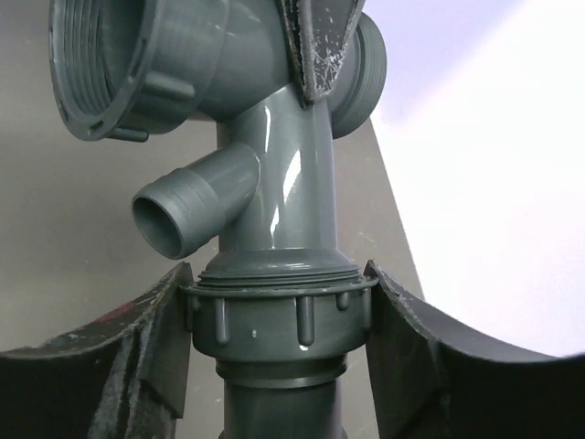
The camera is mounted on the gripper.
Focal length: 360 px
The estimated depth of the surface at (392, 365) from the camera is 0.10 metres.
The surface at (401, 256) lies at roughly 0.62 metres from the camera.
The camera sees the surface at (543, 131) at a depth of 0.55 metres.
